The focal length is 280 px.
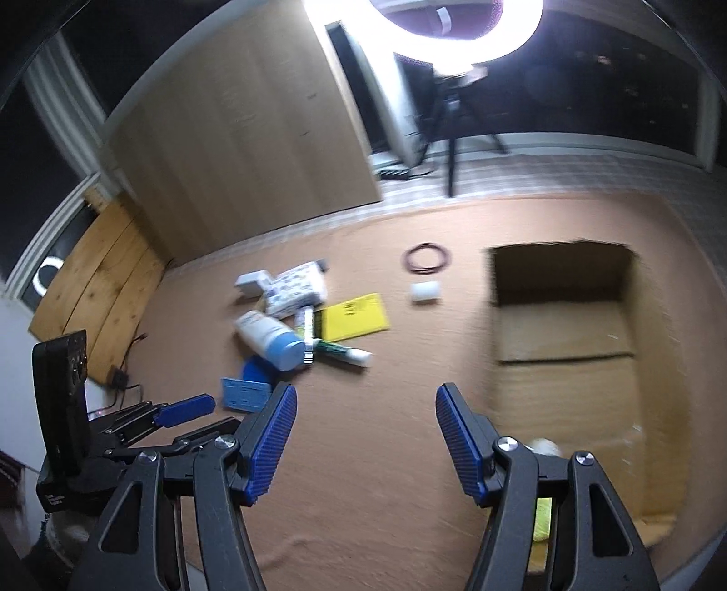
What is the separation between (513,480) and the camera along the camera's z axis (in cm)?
5.6

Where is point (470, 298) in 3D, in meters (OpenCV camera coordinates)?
(0.116, -0.017, 0.291)

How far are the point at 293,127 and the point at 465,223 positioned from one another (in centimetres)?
31.5

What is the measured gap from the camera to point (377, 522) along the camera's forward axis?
19.8 centimetres

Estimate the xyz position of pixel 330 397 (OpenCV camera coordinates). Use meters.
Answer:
(-0.035, 0.087, 0.284)

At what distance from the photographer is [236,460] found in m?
0.070

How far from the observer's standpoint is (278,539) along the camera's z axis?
0.208 m

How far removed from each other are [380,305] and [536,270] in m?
0.180

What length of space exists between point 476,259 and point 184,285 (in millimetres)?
598

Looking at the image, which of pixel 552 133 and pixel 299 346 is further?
pixel 552 133

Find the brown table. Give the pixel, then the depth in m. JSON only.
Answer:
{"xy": [364, 455], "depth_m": 0.239}

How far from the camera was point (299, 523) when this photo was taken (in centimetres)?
21.4

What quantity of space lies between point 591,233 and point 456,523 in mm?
376

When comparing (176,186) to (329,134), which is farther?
(176,186)

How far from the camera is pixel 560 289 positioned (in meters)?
0.249

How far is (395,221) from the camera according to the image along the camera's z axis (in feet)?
1.322

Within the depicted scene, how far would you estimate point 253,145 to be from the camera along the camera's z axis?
404mm

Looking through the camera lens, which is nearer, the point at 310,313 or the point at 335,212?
the point at 310,313
